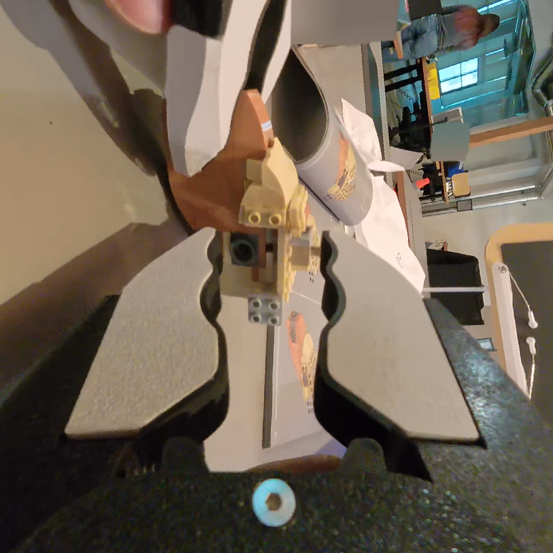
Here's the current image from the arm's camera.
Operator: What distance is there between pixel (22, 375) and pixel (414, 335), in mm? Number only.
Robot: 104
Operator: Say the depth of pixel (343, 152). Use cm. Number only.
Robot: 26.0
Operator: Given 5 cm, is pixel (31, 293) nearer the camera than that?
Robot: no
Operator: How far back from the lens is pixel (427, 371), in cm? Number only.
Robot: 7.5
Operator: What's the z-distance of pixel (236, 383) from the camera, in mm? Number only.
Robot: 187
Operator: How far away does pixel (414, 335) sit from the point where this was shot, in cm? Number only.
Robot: 8.4
